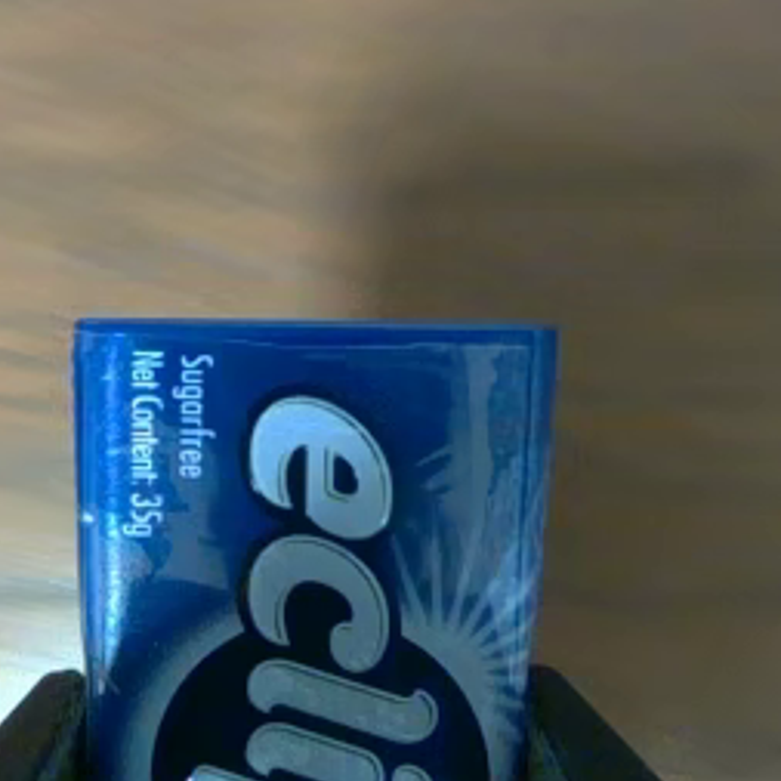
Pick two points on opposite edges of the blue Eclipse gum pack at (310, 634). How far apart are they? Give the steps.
Physical size ≈ 3.4 cm
Edges: (84, 634), (529, 634)
Apparent size = 529 - 84 = 445 px
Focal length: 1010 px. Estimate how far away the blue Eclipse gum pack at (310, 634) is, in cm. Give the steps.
Depth = focal length * physical size / apparent size = 1010 * 3.4 / 445 = 7.7 cm
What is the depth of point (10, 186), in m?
0.14
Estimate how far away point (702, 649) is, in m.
0.12
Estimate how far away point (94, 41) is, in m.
0.14
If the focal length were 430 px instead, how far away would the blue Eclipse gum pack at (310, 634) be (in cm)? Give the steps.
Depth = focal length * physical size / apparent size = 430 * 3.4 / 445 = 3.3 cm
